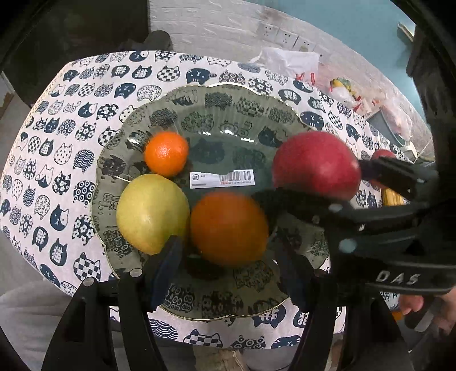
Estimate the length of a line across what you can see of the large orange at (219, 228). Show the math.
True size: about 6.2 cm
Edge pixels: (190, 227), (268, 231)
Apparent size = sqrt((268 - 190)^2 + (231 - 227)^2) = 78 px
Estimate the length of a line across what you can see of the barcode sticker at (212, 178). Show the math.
True size: about 7.5 cm
Edge pixels: (189, 180), (254, 177)
Apparent size = sqrt((254 - 189)^2 + (180 - 177)^2) = 65 px
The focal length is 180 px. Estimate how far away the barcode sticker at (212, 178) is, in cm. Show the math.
Distance = focal length * true size / apparent size = 180 * 7.5 / 65 = 20.8 cm
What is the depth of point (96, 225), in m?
0.13
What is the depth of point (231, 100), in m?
0.20
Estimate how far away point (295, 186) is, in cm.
11.2
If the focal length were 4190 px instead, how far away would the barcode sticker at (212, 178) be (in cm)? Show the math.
Distance = focal length * true size / apparent size = 4190 * 7.5 / 65 = 483.5 cm
